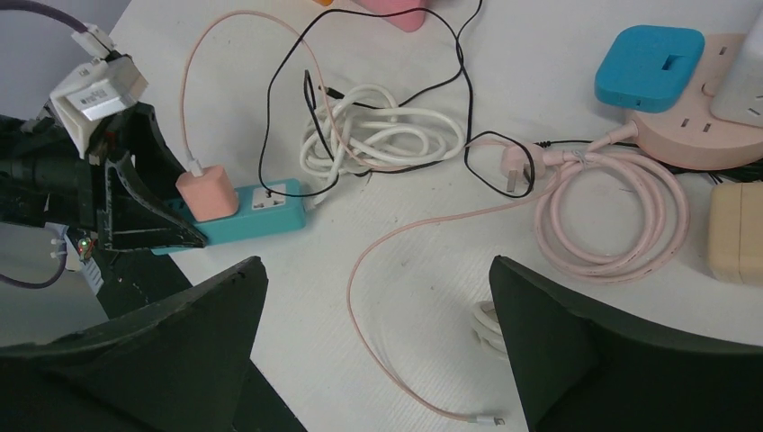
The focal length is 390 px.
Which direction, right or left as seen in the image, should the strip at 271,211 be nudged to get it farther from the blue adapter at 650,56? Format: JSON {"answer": "left"}
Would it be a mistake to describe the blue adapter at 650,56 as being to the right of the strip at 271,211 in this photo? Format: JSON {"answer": "no"}
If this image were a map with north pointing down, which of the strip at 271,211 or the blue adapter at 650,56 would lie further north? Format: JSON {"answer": "the strip"}
